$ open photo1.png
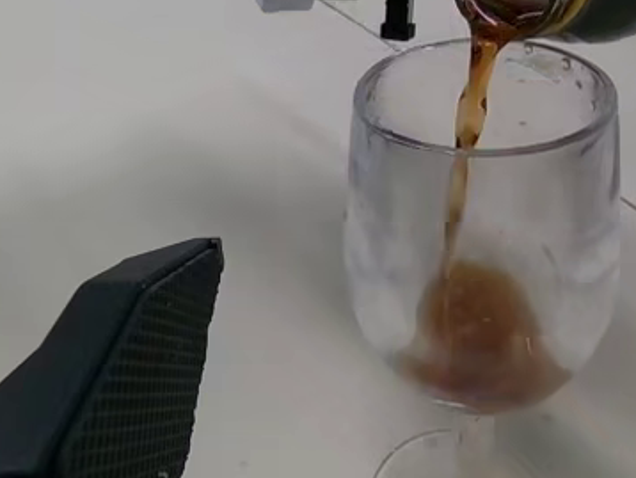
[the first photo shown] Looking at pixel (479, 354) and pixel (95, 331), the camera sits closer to pixel (95, 331).
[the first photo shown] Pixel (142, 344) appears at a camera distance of 7.6 cm.
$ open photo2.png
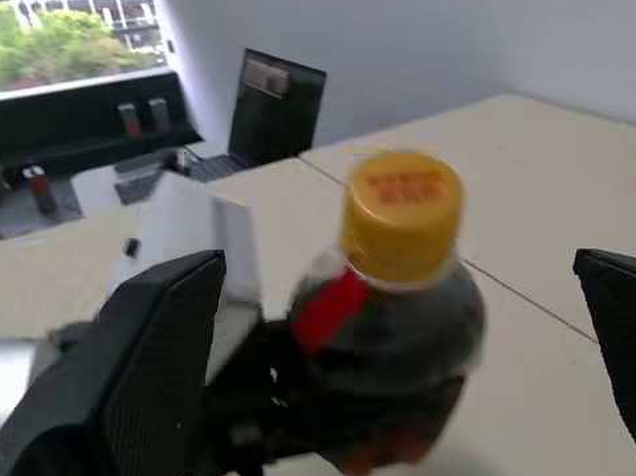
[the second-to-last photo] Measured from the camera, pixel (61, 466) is 6.1 cm away.
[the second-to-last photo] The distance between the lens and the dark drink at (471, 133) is 16.6 cm.
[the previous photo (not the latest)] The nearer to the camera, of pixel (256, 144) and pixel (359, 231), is pixel (359, 231).
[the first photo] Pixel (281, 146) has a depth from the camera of 44.0 cm.
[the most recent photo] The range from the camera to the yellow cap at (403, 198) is 10.6 cm.
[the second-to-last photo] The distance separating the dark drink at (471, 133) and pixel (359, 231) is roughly 3.6 cm.
